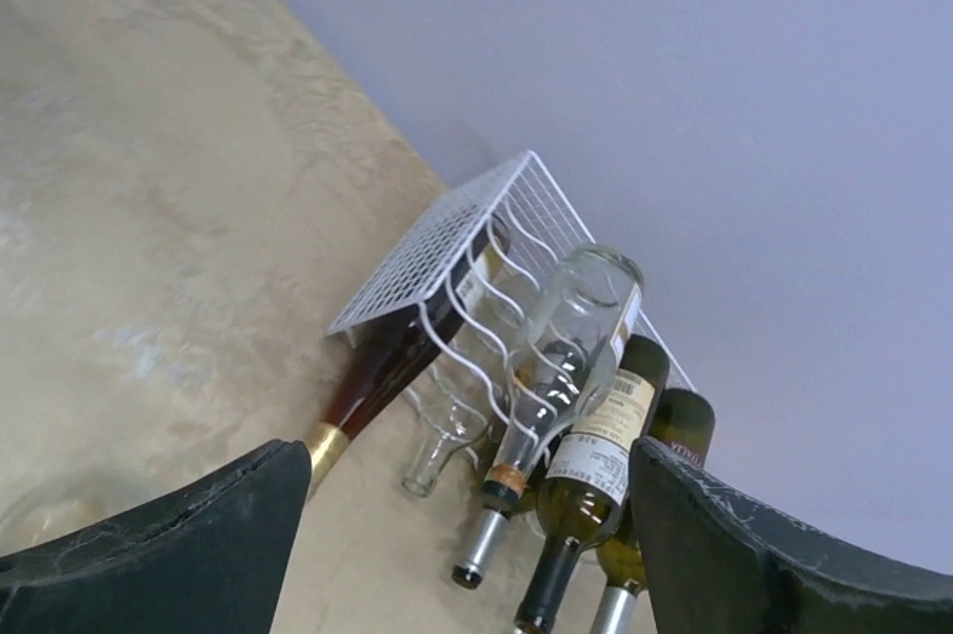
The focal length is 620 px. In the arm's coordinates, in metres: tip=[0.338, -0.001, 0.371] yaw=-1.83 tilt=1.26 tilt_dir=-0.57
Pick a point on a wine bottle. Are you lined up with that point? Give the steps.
Wine bottle: at (583, 493)
Spot straight below the gripper: (89, 505)
Error right in the picture ≈ 0.312 m
Error up in the picture ≈ 0.018 m
Picture right, in the arm's axes = (cos(yaw), sin(yaw)) = (cos(-1.83), sin(-1.83)) = (-0.256, -0.967)
Picture up, in the arm's axes = (-sin(yaw), cos(yaw)) = (0.967, -0.256)
Move = error right · picture right + error up · picture up = 0.312 · (-0.256, -0.967) + 0.018 · (0.967, -0.256) = (-0.062, -0.306) m
New position = tip + move = (0.338, -0.001) + (-0.062, -0.306) = (0.276, -0.307) m
Length of the move = √((-0.062)² + (-0.306)²) = 0.312 m
Lined up (within 0.02 m)? 0.312 ≥ 0.02, so no
